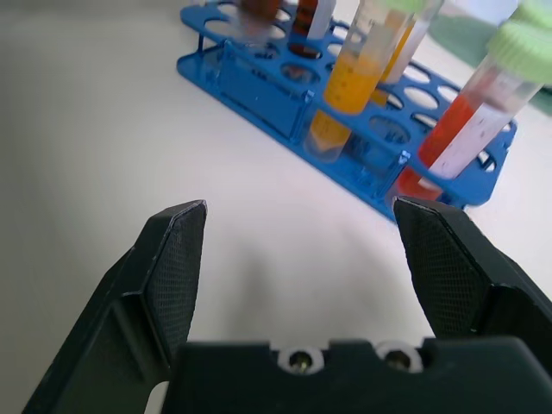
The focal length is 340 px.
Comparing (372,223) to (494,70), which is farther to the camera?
(372,223)

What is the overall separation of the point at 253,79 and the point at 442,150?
5.07 inches

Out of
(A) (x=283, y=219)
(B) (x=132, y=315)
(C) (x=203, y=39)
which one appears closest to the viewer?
(B) (x=132, y=315)

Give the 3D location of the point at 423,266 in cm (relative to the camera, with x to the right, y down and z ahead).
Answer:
(3.9, 1.6, 8.7)

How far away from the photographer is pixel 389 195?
0.728 ft

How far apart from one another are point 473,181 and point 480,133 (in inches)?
1.50

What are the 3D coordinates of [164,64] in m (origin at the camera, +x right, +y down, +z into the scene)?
(-0.084, -0.111, 0.267)

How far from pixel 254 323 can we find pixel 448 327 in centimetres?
9.7

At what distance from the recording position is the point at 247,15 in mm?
267

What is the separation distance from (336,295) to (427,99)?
0.678 ft

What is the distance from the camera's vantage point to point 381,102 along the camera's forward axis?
0.793 feet

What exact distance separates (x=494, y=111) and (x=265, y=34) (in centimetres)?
16.7

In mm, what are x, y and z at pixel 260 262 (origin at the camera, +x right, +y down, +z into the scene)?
(-6, 30, 177)

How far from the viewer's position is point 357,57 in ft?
0.624

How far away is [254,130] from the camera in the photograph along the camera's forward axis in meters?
0.246

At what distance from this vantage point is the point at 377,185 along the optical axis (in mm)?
231

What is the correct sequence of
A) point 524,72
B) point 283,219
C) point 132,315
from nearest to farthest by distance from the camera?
1. point 132,315
2. point 524,72
3. point 283,219

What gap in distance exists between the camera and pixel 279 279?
0.174 m

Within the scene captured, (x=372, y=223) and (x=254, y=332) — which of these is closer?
(x=254, y=332)

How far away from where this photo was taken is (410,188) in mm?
211

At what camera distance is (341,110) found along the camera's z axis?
0.213 m

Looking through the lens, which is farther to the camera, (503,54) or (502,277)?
(503,54)
